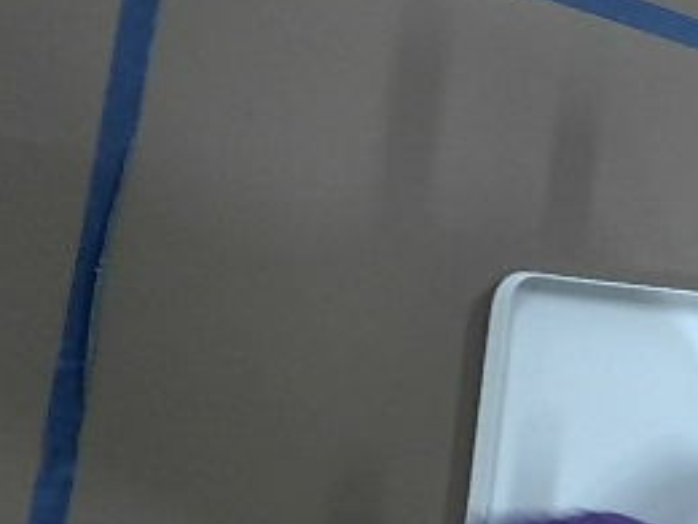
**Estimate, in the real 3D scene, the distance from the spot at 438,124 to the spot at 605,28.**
7.0 cm

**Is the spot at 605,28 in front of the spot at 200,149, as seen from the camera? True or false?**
false

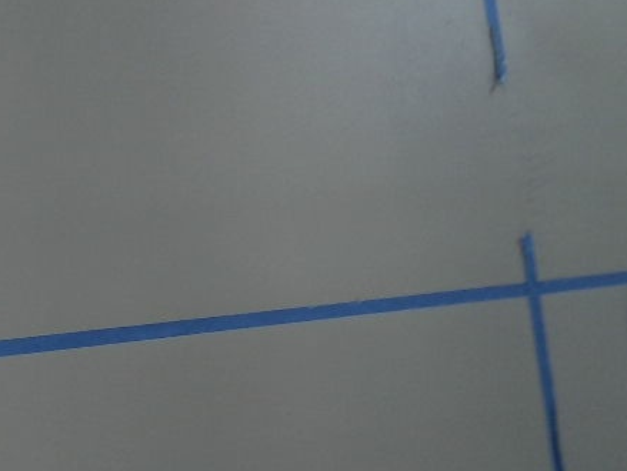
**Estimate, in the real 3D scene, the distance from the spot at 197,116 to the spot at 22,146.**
11.4 cm

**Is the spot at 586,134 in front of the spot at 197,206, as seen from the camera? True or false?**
false

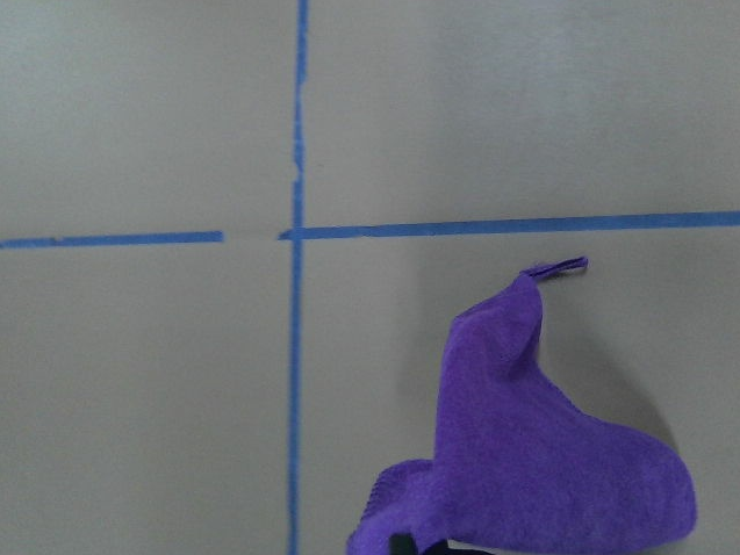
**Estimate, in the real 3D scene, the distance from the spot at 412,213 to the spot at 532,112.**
11.7 cm

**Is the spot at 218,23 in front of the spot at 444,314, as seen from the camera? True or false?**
false

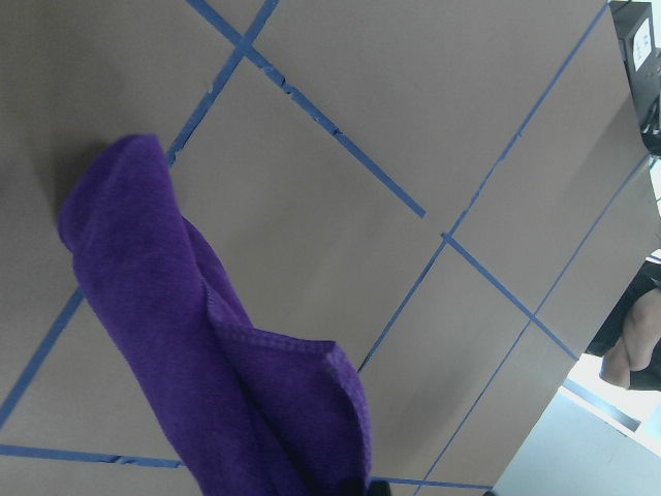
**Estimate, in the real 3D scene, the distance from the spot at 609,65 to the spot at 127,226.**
77.1 cm

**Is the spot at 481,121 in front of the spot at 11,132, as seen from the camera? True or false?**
false

